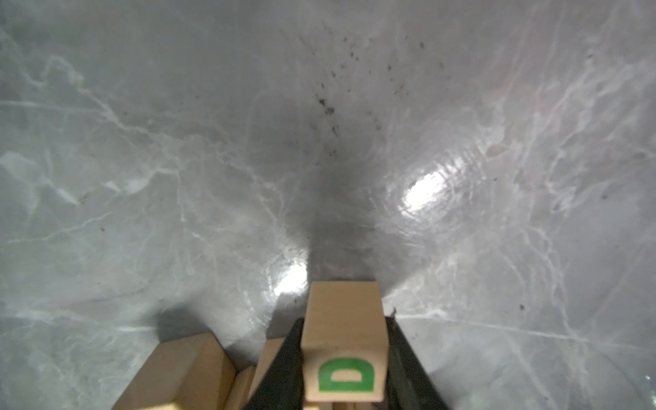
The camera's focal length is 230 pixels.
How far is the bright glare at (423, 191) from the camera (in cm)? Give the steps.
Real size ≈ 1.7 cm
Opposite edges: (405, 204), (444, 178)
Size in the image = sqrt((444 - 405)^2 + (204 - 178)^2) = 47 px
Depth = focal length * real size / size in the image = 230 * 1.7 / 47 = 8.3 cm
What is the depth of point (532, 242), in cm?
9.6
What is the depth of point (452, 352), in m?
0.12
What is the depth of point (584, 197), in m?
0.09
